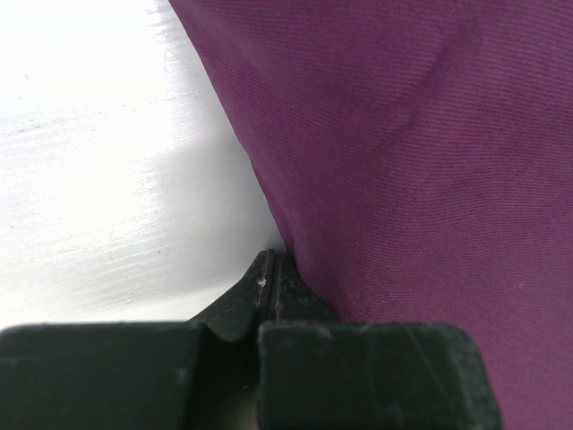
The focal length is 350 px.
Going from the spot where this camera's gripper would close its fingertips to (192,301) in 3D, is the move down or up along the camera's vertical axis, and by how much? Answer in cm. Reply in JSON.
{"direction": "down", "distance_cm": 1.9}

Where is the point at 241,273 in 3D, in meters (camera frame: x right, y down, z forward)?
(-0.021, 0.023, 0.151)

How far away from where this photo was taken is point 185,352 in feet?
0.116

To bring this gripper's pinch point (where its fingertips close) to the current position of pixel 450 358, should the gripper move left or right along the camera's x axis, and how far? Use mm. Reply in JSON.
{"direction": "right", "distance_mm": 21}

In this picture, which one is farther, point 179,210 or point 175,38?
point 179,210

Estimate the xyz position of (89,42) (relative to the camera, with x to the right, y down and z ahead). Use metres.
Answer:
(-0.057, -0.051, 0.099)

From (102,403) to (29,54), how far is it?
0.108 meters

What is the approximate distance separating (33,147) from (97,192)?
0.074 ft

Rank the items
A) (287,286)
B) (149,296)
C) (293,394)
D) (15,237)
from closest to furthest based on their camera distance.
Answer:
(293,394) < (287,286) < (15,237) < (149,296)

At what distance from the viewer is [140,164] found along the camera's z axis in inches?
4.69

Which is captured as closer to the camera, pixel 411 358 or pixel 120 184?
pixel 411 358

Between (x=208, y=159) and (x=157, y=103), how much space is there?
0.080 feet

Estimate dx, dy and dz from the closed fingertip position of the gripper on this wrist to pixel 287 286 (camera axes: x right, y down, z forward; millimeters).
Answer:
(5, 3, -48)

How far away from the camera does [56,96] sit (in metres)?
0.104

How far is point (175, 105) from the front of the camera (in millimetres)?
112

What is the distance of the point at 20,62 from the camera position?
0.322 feet

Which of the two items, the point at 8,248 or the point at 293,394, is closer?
the point at 293,394

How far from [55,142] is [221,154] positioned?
2.05 inches

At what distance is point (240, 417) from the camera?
0.210 ft

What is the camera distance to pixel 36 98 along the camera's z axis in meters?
0.103

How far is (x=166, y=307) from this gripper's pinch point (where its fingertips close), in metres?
0.053

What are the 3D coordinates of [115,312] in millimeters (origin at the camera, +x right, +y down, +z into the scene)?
(-74, 39, 148)

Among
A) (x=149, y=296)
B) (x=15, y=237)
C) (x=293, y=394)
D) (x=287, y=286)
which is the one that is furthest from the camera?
(x=149, y=296)

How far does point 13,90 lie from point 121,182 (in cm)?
3.9

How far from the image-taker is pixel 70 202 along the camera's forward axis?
0.121m

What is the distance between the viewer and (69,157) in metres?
0.114

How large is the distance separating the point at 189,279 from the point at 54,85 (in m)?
0.083
